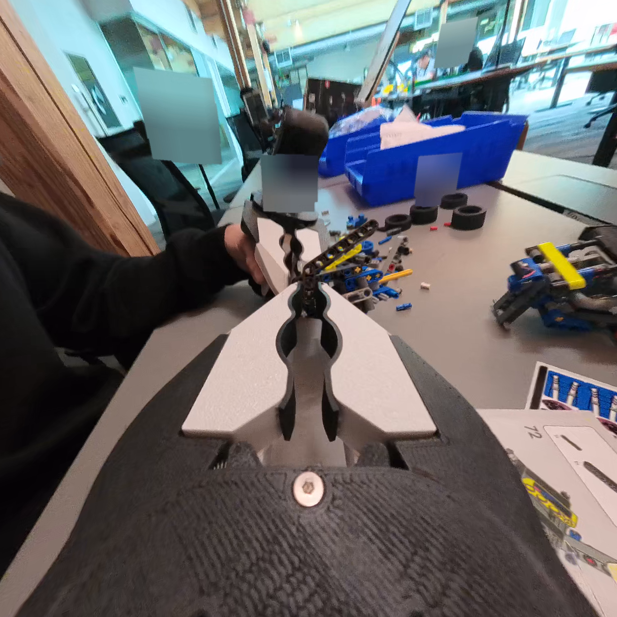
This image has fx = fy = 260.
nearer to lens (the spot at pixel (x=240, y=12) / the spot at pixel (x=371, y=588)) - The spot at pixel (x=371, y=588).
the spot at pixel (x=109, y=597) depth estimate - 38 mm.
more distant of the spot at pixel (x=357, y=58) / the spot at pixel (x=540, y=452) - The spot at pixel (x=357, y=58).
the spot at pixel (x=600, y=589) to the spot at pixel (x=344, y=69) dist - 6795 mm.
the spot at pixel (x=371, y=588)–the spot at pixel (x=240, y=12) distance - 7037 mm.
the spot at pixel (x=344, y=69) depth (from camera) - 4973 mm.
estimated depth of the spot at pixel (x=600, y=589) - 105 mm.
